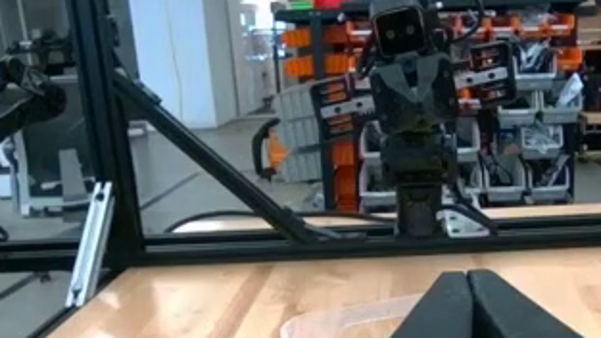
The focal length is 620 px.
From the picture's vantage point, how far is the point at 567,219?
2.441 ft

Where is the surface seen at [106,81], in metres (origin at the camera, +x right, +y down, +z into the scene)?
(-0.214, -0.098, 0.749)

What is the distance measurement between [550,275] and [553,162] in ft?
5.372

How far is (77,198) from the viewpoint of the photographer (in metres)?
3.143

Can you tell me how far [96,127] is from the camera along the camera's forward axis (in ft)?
2.497

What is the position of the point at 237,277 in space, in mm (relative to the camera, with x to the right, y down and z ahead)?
(-68, 123, 718)

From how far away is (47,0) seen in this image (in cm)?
474.8

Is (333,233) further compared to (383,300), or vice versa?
(333,233)

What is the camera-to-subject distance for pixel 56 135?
10.490 feet

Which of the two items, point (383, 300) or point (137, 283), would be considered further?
point (137, 283)

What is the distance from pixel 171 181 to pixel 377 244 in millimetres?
3292

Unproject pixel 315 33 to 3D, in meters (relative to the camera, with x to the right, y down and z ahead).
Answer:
(0.073, -0.550, 2.572)

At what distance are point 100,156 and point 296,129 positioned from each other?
203.3cm

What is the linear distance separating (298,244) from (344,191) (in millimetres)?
1879

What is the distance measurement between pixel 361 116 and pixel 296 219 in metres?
0.200

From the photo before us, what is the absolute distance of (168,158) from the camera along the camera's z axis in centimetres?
400.8

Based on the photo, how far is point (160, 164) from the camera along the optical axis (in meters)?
3.986

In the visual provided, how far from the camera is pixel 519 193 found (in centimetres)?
215.1

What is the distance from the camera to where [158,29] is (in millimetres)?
5091

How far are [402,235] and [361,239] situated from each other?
0.161ft
